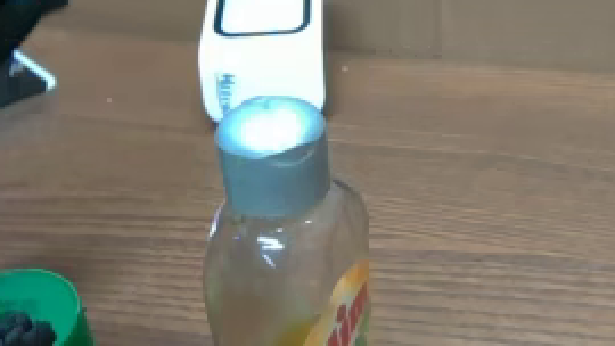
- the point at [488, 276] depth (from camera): 39.2 centimetres.
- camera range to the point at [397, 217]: 45.0 centimetres.
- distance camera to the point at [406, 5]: 63.2 centimetres.
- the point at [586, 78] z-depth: 58.3 centimetres.
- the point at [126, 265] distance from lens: 44.0 centimetres.
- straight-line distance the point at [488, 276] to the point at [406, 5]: 31.3 centimetres.
